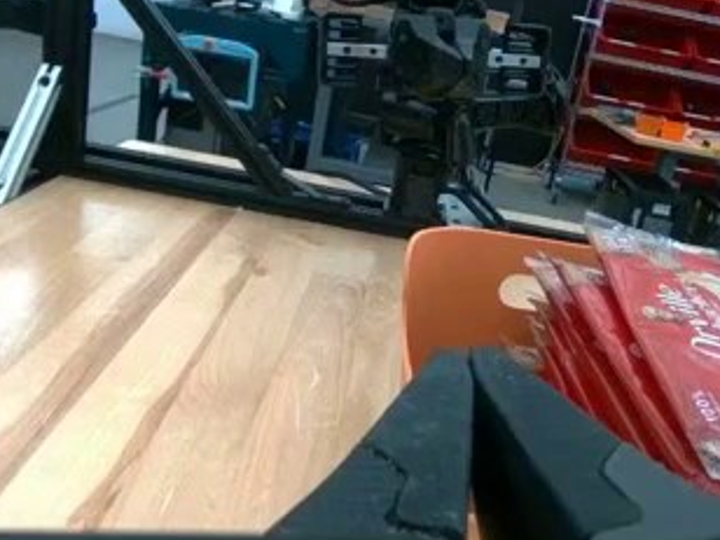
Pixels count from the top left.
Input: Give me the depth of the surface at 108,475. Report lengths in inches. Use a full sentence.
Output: From where the picture was taken, the surface at 108,475 is about 14.2 in away.
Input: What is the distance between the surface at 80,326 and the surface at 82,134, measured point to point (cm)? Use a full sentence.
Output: The distance separating the surface at 80,326 and the surface at 82,134 is roughly 32.6 cm.
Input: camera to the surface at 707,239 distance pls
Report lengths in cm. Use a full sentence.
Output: The surface at 707,239 appears at a camera distance of 284.1 cm.
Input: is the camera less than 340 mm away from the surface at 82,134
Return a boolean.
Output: False
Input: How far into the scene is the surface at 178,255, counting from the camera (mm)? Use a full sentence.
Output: The distance from the camera to the surface at 178,255 is 616 mm.
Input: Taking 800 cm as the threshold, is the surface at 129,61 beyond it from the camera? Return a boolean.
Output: False
